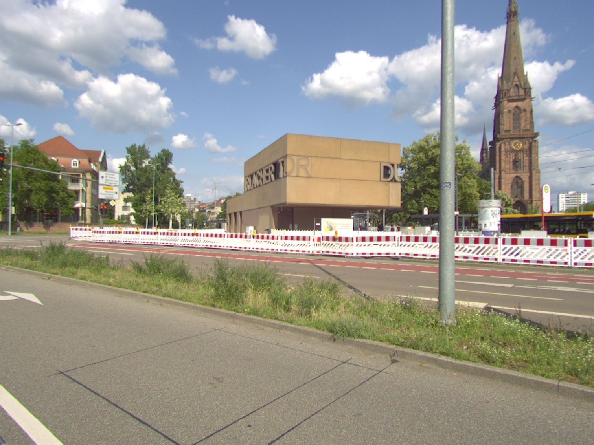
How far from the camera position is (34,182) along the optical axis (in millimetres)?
76767

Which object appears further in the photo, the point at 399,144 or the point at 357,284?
the point at 399,144

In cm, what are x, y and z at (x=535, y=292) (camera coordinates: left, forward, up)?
(-544, 926, -155)

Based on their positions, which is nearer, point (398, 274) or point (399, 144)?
point (398, 274)

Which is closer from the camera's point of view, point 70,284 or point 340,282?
point 70,284

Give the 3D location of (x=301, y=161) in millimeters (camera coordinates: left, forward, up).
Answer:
(-291, 26941, 4080)

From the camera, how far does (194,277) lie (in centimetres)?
1022

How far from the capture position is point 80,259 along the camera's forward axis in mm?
12869

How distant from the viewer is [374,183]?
94.7ft

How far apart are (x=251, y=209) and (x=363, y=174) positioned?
455 inches

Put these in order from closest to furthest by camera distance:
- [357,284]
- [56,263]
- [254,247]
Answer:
[357,284], [56,263], [254,247]

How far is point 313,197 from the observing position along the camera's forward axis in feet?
89.3

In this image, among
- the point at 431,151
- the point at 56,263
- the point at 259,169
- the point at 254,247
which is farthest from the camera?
the point at 431,151

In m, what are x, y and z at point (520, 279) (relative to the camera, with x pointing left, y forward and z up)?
(-6.29, 11.38, -1.56)

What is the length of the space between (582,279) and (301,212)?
2075 centimetres

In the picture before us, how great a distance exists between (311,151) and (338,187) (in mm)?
3171

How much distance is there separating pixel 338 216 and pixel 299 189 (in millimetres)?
6557

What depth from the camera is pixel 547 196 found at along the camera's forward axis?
19.2m

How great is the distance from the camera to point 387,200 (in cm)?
2928

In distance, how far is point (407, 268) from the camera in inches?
565

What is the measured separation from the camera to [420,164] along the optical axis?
255 ft

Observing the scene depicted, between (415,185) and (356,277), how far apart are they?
7226 centimetres

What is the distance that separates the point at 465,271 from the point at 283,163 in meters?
16.8
